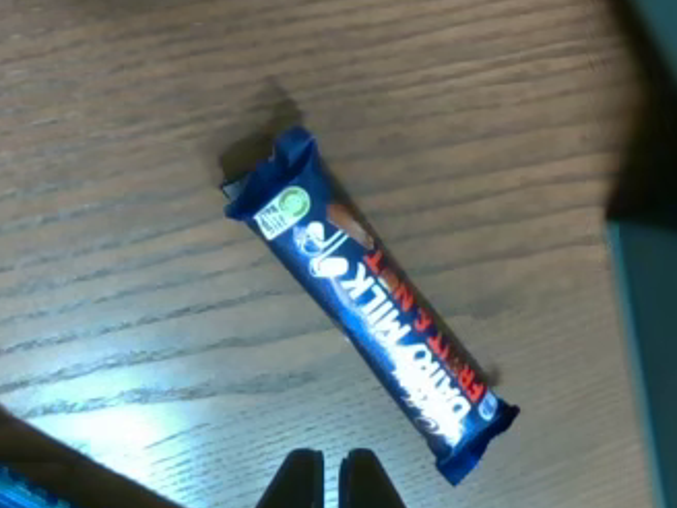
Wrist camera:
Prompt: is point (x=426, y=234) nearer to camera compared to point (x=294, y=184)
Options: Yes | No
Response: No

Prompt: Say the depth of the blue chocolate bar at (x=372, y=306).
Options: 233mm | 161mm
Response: 233mm

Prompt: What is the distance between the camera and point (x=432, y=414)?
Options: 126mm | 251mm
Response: 251mm

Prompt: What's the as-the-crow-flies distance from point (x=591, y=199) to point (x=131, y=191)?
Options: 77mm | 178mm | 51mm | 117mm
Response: 178mm

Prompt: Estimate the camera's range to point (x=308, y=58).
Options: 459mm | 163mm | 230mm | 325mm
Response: 230mm

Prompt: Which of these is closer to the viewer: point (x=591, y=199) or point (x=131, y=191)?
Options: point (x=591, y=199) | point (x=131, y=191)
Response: point (x=131, y=191)

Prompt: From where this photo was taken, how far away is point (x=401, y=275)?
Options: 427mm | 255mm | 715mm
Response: 255mm

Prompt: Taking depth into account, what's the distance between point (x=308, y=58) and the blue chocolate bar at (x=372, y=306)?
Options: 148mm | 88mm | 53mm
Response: 88mm

